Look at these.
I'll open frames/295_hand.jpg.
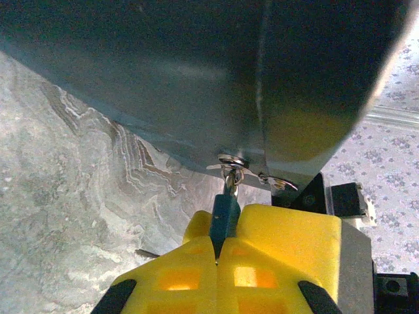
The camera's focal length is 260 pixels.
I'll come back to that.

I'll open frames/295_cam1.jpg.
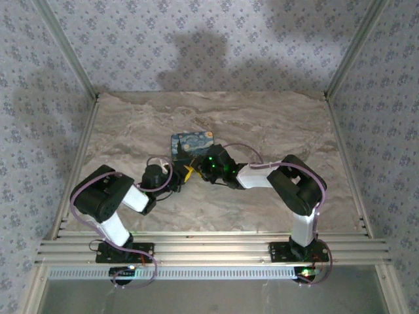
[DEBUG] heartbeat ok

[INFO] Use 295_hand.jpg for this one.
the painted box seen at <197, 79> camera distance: 50 millimeters
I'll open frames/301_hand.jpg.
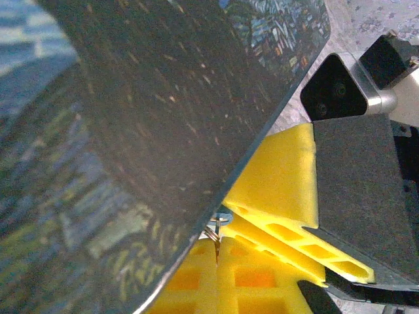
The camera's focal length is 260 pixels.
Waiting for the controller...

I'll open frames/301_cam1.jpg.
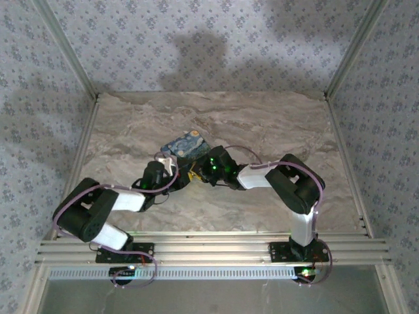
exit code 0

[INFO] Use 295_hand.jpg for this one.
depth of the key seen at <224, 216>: 95 millimeters
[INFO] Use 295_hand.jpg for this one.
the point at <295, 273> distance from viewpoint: 66 millimeters
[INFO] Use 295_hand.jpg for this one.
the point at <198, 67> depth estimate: 47 millimeters
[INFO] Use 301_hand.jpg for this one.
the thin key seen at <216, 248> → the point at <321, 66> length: 127 millimeters
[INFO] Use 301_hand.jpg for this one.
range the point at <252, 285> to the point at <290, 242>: 19 millimeters
